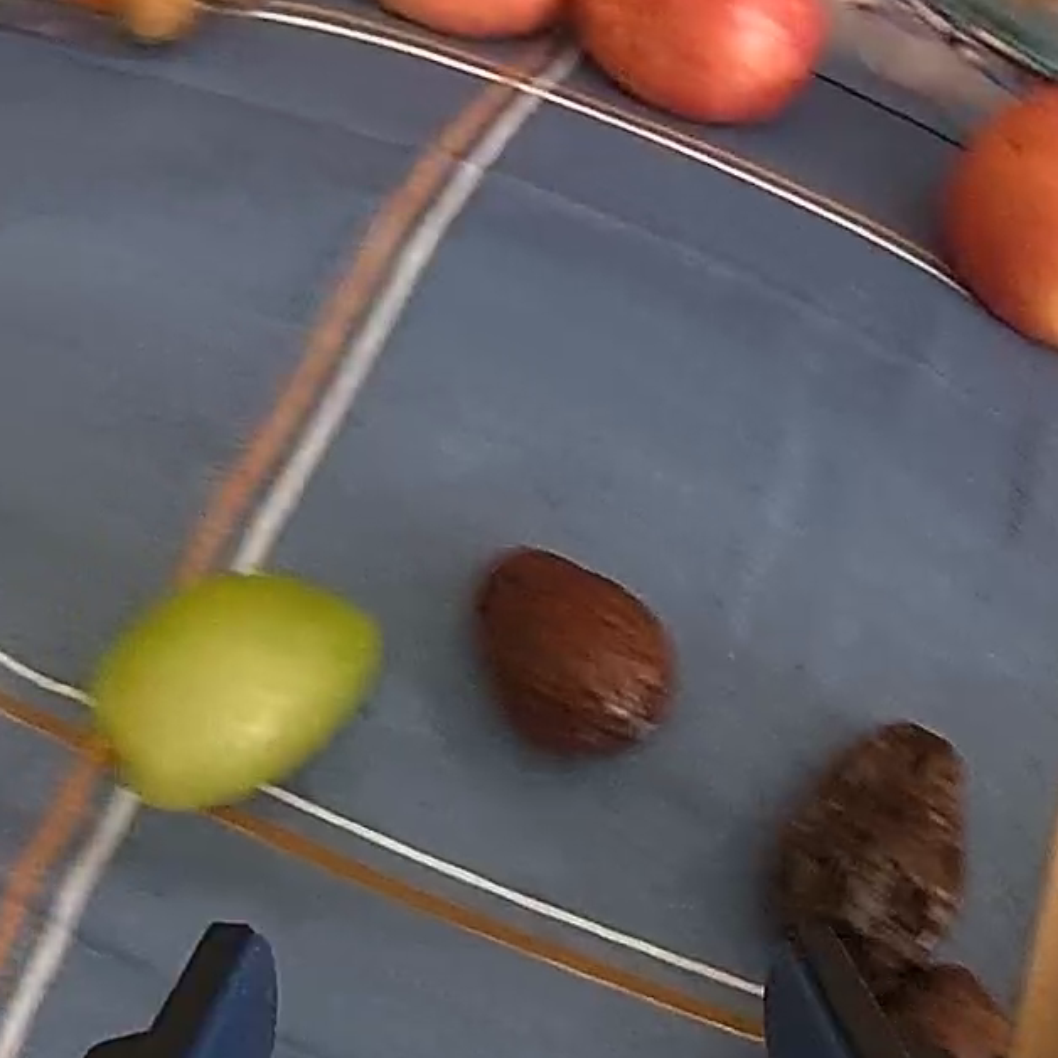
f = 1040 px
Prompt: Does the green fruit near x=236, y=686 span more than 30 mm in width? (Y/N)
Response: Y.

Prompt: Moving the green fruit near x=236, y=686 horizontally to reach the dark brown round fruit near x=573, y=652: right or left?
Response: Right.

